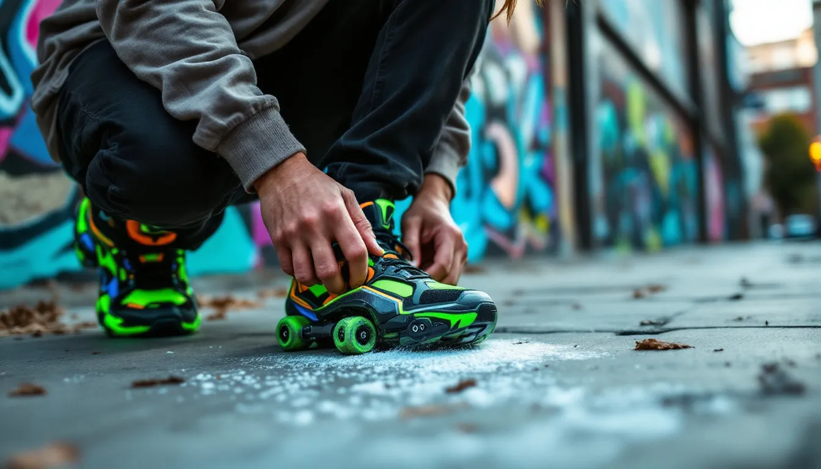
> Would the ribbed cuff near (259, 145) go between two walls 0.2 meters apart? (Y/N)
Y.
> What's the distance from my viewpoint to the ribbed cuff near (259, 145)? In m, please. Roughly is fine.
1.3 meters, roughly.
